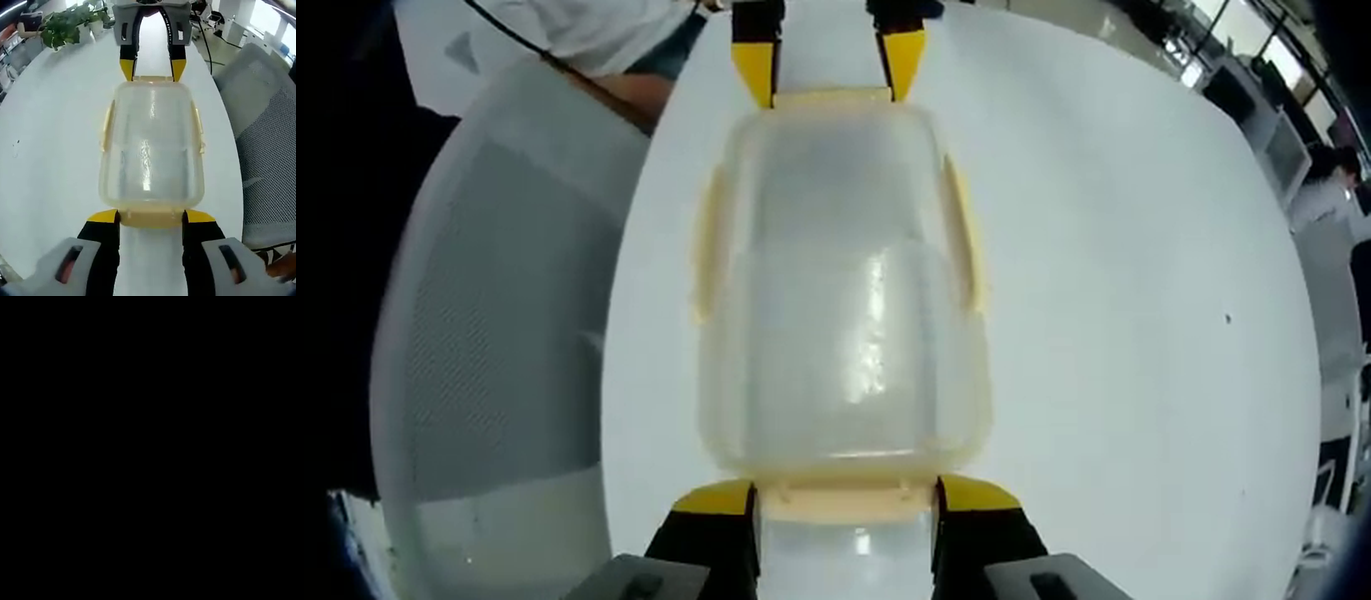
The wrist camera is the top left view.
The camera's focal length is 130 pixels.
From the viewpoint of this photo, the spot at pixel (59, 173) is 22.1 cm away.
From the camera's viewpoint, the farther of the spot at pixel (75, 58) and the spot at pixel (102, 79) is the spot at pixel (75, 58).
The spot at pixel (85, 214) sits 19.0 cm from the camera.
Taking depth into account, the spot at pixel (75, 58) and the spot at pixel (59, 173) are 50.6 cm apart.
The spot at pixel (220, 68) has a depth from the camera of 28.0 cm.
